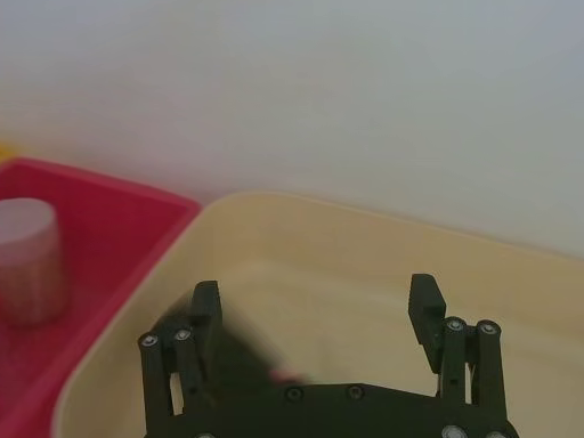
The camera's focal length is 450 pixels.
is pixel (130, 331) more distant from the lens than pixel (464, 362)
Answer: Yes
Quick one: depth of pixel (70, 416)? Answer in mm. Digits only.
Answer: 203
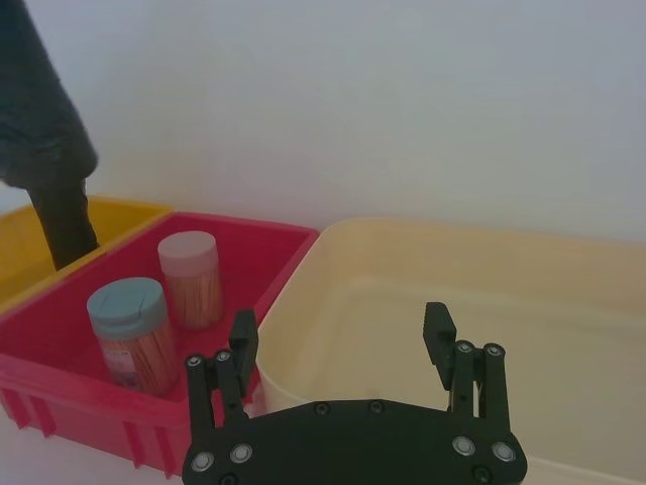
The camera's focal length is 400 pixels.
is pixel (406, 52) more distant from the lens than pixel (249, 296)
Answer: No
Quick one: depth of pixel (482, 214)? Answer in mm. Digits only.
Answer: 383
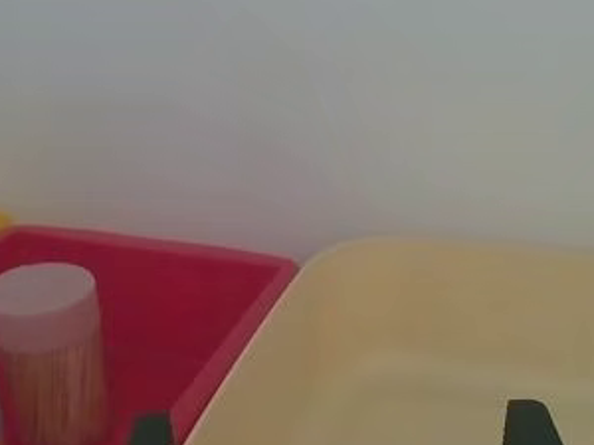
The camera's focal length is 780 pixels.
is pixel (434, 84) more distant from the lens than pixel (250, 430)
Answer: Yes
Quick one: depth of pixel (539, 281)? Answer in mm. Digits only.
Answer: 391
